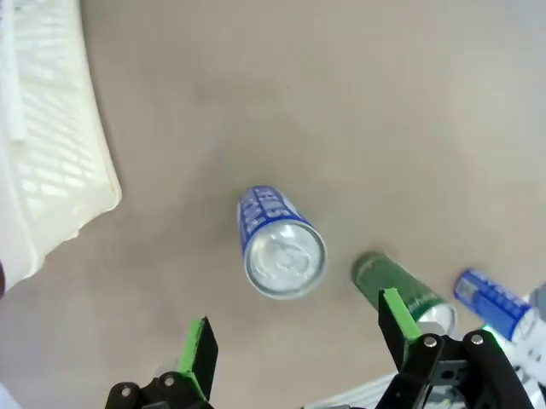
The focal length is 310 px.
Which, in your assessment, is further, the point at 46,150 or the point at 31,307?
the point at 31,307

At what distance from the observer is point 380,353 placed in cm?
40.6

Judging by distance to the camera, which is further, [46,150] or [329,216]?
[329,216]

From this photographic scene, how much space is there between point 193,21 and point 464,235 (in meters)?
0.42

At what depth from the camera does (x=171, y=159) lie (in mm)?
287

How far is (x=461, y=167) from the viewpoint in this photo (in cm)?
34.6

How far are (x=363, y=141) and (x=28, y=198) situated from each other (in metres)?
0.30

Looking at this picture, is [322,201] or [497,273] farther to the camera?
[497,273]

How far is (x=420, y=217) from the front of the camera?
354 millimetres

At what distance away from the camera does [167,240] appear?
1.017ft

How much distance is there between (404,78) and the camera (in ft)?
0.99

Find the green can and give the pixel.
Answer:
(400, 289)

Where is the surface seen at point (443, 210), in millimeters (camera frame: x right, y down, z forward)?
(211, -13, 357)

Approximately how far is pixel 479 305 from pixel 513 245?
0.504ft

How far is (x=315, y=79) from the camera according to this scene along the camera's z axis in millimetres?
288

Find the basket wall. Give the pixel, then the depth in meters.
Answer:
(50, 162), 0.170 meters

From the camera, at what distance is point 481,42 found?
0.997ft

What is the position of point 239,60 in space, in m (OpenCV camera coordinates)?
(-0.039, -0.156, 0.270)

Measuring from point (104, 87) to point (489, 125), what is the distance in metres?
0.47
